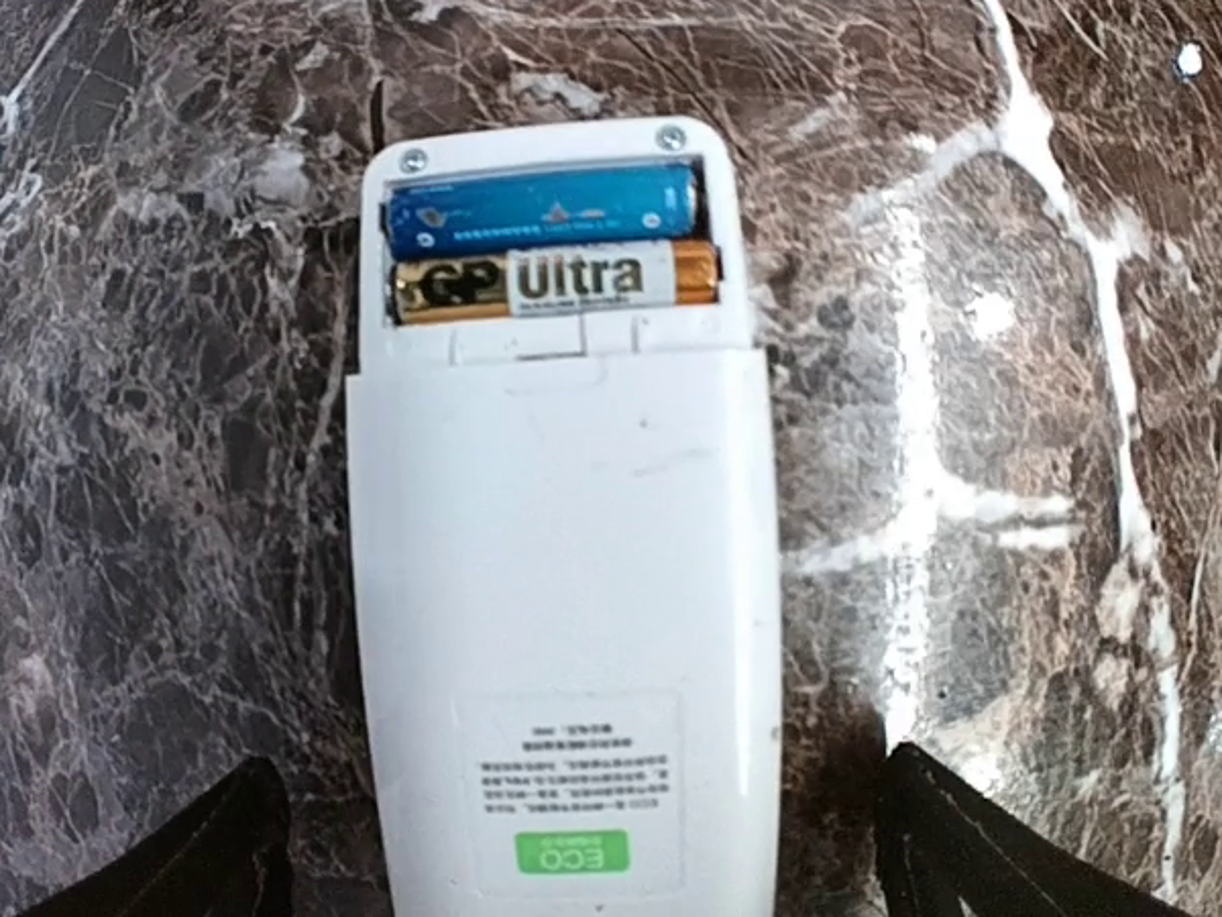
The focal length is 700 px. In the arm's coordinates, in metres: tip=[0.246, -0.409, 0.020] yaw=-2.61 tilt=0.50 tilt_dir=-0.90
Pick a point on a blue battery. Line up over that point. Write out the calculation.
Blue battery: at (477, 214)
Where the gripper would land: (584, 801)
Offset right in the picture ~ -0.012 m
Offset up in the picture ~ 0.082 m
Picture right, in the arm's axes = (cos(yaw), sin(yaw)) = (cos(-2.61), sin(-2.61)) = (-0.862, -0.507)
Picture up, in the arm's axes = (-sin(yaw), cos(yaw)) = (0.507, -0.862)
Move = offset right * picture right + offset up * picture up = -0.012 * (-0.862, -0.507) + 0.082 * (0.507, -0.862) = (0.052, -0.065) m
New position = tip + move = (0.246, -0.409) + (0.052, -0.065) = (0.298, -0.474) m
Length of the move = sqrt(0.052**2 + (-0.065)**2) = 0.083 m
Lined up to begin with (within 0.02 m)? 0.083 >= 0.02, so no
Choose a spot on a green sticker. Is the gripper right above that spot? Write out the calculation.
Green sticker: at (546, 854)
Where the gripper would land: (584, 801)
Offset right in the picture ~ -0.004 m
Offset up in the picture ~ -0.003 m
Picture right, in the arm's axes = (cos(yaw), sin(yaw)) = (cos(-2.61), sin(-2.61)) = (-0.862, -0.507)
Picture up, in the arm's axes = (-sin(yaw), cos(yaw)) = (0.507, -0.862)
Move = offset right * picture right + offset up * picture up = -0.004 * (-0.862, -0.507) + (-0.003) * (0.507, -0.862) = (0.002, 0.005) m
New position = tip + move = (0.246, -0.409) + (0.002, 0.005) = (0.248, -0.404) m
Length of the move = sqrt(0.002**2 + 0.005**2) = 0.005 m
Lined up (within 0.02 m)? 0.005 < 0.02, so yes
